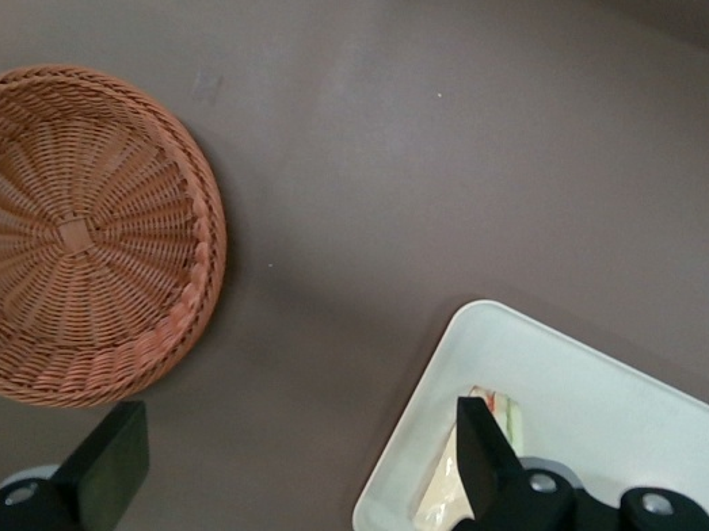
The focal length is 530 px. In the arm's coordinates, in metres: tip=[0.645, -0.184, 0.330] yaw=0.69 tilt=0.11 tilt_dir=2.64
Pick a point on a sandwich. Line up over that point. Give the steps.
Sandwich: at (510, 412)
Spot straight below the gripper: (337, 246)
Offset right in the picture ~ 0.160 m
Offset up in the picture ~ -0.157 m
Picture right, in the arm's axes = (cos(yaw), sin(yaw)) = (cos(0.69), sin(0.69)) = (0.771, 0.637)
Picture up, in the arm's axes = (-sin(yaw), cos(yaw)) = (-0.637, 0.771)
Move = offset right * picture right + offset up * picture up = 0.160 * (0.771, 0.637) + (-0.157) * (-0.637, 0.771) = (0.223, -0.019) m
Goal = tip + move = (0.645, -0.184) + (0.223, -0.019) = (0.868, -0.203) m
Distance to move = sqrt(0.223**2 + (-0.019)**2) = 0.224 m
Lined up before moving (within 0.02 m)? 0.224 >= 0.02, so no
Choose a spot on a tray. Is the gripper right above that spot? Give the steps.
Tray: at (605, 384)
Spot straight below the gripper: (337, 246)
Offset right in the picture ~ 0.250 m
Offset up in the picture ~ -0.131 m
Picture right, in the arm's axes = (cos(yaw), sin(yaw)) = (cos(0.69), sin(0.69)) = (0.771, 0.637)
Picture up, in the arm's axes = (-sin(yaw), cos(yaw)) = (-0.637, 0.771)
Move = offset right * picture right + offset up * picture up = 0.250 * (0.771, 0.637) + (-0.131) * (-0.637, 0.771) = (0.276, 0.058) m
Goal = tip + move = (0.645, -0.184) + (0.276, 0.058) = (0.921, -0.126) m
Distance to move = sqrt(0.276**2 + 0.058**2) = 0.282 m
Lined up (within 0.02 m)? 0.282 >= 0.02, so no
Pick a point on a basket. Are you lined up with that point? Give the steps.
Basket: at (63, 233)
Spot straight below the gripper: (337, 246)
Offset right in the picture ~ -0.259 m
Offset up in the picture ~ 0.014 m
Picture right, in the arm's axes = (cos(yaw), sin(yaw)) = (cos(0.69), sin(0.69)) = (0.771, 0.637)
Picture up, in the arm's axes = (-sin(yaw), cos(yaw)) = (-0.637, 0.771)
Move = offset right * picture right + offset up * picture up = -0.259 * (0.771, 0.637) + 0.014 * (-0.637, 0.771) = (-0.209, -0.154) m
Goal = tip + move = (0.645, -0.184) + (-0.209, -0.154) = (0.436, -0.338) m
Distance to move = sqrt((-0.209)**2 + (-0.154)**2) = 0.260 m
Lined up (within 0.02 m)? 0.260 >= 0.02, so no
